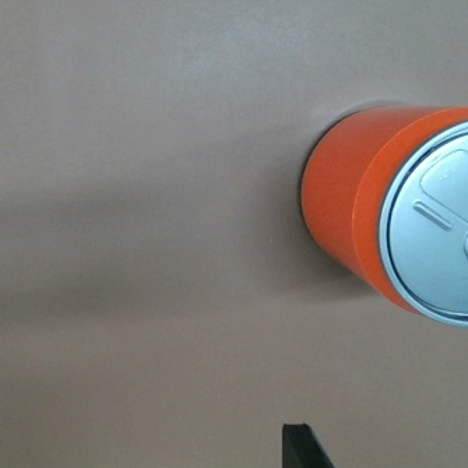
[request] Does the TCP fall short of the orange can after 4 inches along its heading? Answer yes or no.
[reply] Yes
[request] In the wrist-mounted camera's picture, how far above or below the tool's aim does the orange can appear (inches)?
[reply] Up: 2 inches
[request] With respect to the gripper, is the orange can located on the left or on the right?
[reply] Right
